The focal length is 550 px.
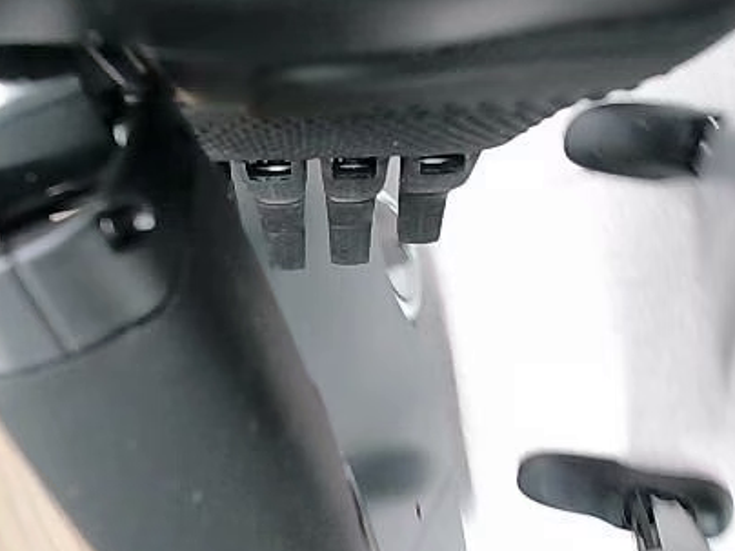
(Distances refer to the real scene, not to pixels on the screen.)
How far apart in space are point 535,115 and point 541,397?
0.608m

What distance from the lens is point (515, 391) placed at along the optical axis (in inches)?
25.56

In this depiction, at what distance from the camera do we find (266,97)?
6.4 centimetres

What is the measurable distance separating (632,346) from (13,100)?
0.641m

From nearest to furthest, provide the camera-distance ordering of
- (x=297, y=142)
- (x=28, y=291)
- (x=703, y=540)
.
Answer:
(x=28, y=291) < (x=297, y=142) < (x=703, y=540)

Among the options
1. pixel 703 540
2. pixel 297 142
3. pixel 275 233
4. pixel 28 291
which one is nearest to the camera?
pixel 28 291

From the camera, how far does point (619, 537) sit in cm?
63.3

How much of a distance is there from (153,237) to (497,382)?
0.633 m

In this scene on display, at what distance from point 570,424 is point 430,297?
0.677ft

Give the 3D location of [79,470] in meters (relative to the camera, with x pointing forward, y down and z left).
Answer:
(0.061, 0.024, 0.036)

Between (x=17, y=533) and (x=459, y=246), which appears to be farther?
(x=459, y=246)

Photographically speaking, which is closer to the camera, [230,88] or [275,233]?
[230,88]

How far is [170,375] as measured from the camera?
0.061 m

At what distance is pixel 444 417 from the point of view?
0.679 metres

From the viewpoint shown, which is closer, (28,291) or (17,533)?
(28,291)

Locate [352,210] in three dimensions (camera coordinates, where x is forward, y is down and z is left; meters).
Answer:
(0.157, -0.018, 0.005)

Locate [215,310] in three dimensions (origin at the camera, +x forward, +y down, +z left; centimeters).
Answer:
(6.4, 0.4, 1.8)

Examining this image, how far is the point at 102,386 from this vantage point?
0.058m

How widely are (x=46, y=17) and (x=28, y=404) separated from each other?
41 millimetres

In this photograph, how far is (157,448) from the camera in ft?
0.206

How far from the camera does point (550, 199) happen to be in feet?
2.037

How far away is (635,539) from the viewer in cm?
60.4
